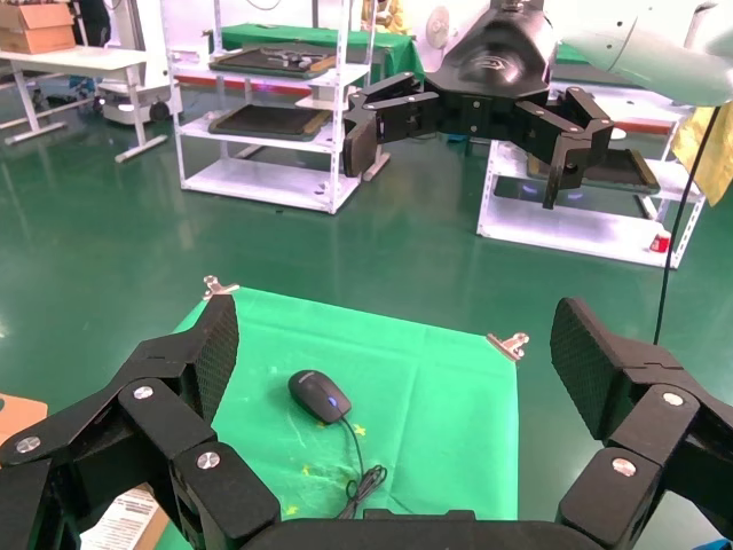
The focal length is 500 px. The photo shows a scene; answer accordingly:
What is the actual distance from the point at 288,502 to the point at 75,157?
3.269m

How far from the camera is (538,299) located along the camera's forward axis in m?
2.142

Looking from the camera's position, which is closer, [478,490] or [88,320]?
[478,490]

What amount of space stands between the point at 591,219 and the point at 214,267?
6.471 feet

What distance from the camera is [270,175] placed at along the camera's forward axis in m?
3.043

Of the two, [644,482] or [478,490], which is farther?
[478,490]

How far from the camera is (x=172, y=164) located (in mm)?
3148

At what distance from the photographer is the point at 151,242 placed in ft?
7.862

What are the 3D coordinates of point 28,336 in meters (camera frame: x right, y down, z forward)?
(-1.245, 0.226, 1.820)

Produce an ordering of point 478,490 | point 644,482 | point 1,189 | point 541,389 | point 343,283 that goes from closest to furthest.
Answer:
point 644,482, point 478,490, point 541,389, point 343,283, point 1,189

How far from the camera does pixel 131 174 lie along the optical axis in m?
2.989

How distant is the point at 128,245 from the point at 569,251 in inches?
84.21

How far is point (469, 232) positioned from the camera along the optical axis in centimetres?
259.4

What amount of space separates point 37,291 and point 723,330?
278.9cm

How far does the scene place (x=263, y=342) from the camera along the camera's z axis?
804 mm

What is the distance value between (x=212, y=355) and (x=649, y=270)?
8.604ft

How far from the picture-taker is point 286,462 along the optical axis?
62.7 cm

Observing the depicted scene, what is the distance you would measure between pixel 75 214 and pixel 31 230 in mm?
216

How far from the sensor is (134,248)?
233.9 cm

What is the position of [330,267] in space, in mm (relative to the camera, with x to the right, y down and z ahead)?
(-164, -33, 2281)

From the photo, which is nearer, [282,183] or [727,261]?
[727,261]

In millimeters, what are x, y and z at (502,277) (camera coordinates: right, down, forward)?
(616, 13, 2263)

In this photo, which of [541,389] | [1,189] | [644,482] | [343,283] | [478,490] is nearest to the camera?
[644,482]
